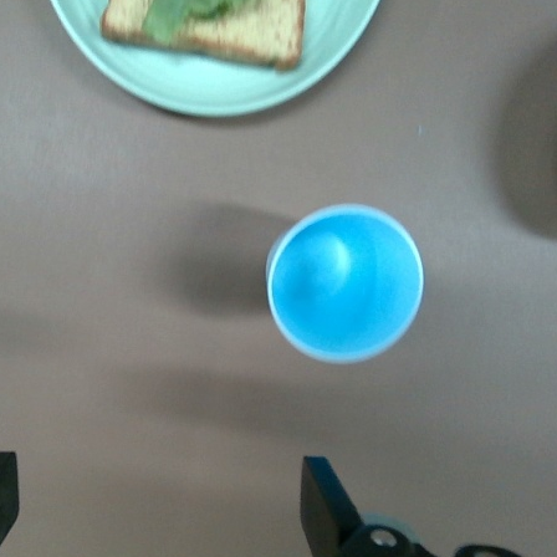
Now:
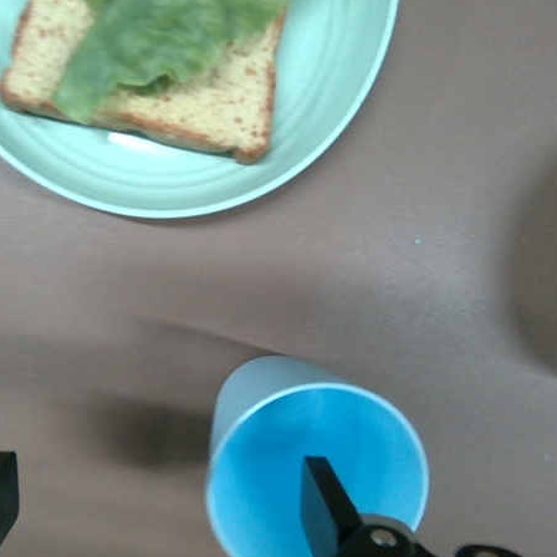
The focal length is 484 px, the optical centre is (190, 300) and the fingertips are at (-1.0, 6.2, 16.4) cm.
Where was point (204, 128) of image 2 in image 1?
[252, 44]
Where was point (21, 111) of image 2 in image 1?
[116, 42]
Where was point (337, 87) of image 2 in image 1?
[353, 5]
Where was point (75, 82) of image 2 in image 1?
[158, 11]
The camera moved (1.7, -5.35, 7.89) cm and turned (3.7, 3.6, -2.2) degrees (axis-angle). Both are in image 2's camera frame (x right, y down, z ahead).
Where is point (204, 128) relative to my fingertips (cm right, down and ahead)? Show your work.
Same point in image 1: (252, 44)
Lens distortion: small
Without the rotation = (252, 44) rotated by (-3.7, -3.6, 2.2) degrees = (229, 86)
Disparity in y = 86 - 128 = -42 px
Pixels from centre = 86 - 300 = -214 px
Depth = (focal length * move down - pixels from centre * move ahead) / disparity = (484 * (-5.35) - (-214) * 7.89) / (-42) = (-2589.4 - (-1688.46)) / (-42) = -900.94 / (-42) = 21.5 cm
Right of the camera = (x - centre x) * depth / focal length = (204 - 190) * 21.5 / 484 = 0.6 cm
Down from the camera = (y - centre y) * depth / focal length = (128 - 300) * 21.5 / 484 = -7.6 cm
Offset = (right, down, depth) - fingertips = (0.6, -7.6, 21.5) - (-1.0, 6.2, 16.4) = (1.6, -13.8, 5.1) cm
If I closed now, would that point be between the fingertips? no
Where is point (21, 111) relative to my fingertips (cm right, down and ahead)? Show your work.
Same point in image 1: (116, 42)
Lens distortion: small
Without the rotation = (116, 42) rotated by (-3.7, -3.6, 2.2) degrees = (97, 75)
Disparity in x = 97 - 21 = 76 px
Pixels from centre = 97 - 190 = -93 px
Depth = (focal length * move right - pixels from centre * move ahead) / disparity = (484 * 1.7 - (-93) * 7.89) / 76 = (822.8 - (-733.77)) / 76 = 1556.57 / 76 = 20.5 cm
Right of the camera = (x - centre x) * depth / focal length = (21 - 190) * 20.5 / 484 = -7.2 cm
Down from the camera = (y - centre y) * depth / focal length = (111 - 300) * 20.5 / 484 = -8.0 cm
Offset = (right, down, depth) - fingertips = (-7.2, -8.0, 20.5) - (-1.0, 6.2, 16.4) = (-6.2, -14.2, 4.1) cm
If I closed now, would that point be between the fingertips? no
